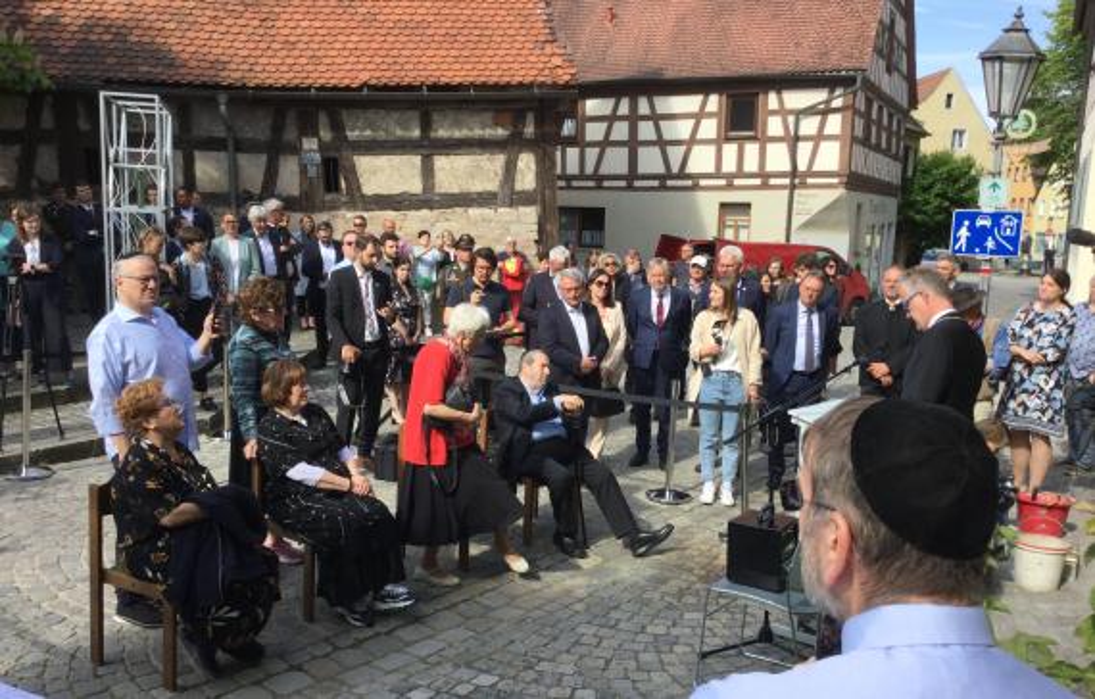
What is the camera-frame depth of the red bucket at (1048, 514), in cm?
585.9
